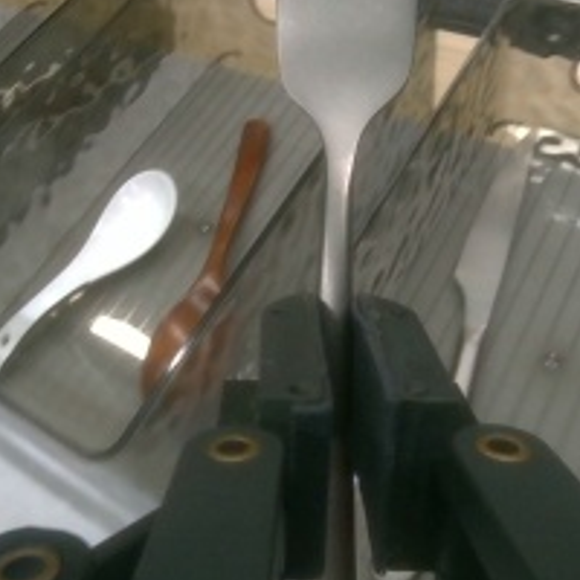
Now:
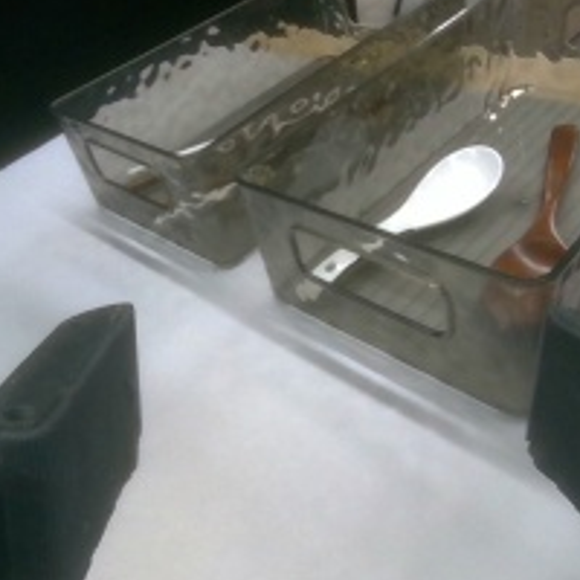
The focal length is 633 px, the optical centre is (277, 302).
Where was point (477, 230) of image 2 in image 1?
[162, 265]
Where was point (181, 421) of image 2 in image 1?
out of view
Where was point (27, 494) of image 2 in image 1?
on the gripper
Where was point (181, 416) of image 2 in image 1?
out of view
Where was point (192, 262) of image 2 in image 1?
out of view
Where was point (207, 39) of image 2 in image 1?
out of view
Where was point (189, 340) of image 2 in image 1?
out of view
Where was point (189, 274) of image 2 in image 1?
out of view
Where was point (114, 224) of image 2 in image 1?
out of view
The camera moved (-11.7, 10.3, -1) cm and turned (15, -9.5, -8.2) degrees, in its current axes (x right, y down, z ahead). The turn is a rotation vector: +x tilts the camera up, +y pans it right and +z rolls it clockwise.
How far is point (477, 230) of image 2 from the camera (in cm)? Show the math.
In image 1: (162, 265)
Lens distortion: small
Corrected for the turn = (162, 265) rotated by (-15, 9.5, 8.2) degrees = (262, 423)
Shift in x = 262 - 477 = -215 px
Pixels from centre = 262 - 277 = -15 px
Depth = (focal length * move right - pixels from centre * move ahead) / shift = (633 * (-11.7) - (-15) * (-1)) / (-215) = (-7406.1 - 15) / (-215) = -7421.1 / (-215) = 34.5 cm
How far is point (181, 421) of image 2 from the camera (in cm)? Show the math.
In image 1: out of view, so can't triangulate
Depth by eye ≈ 29.3 cm
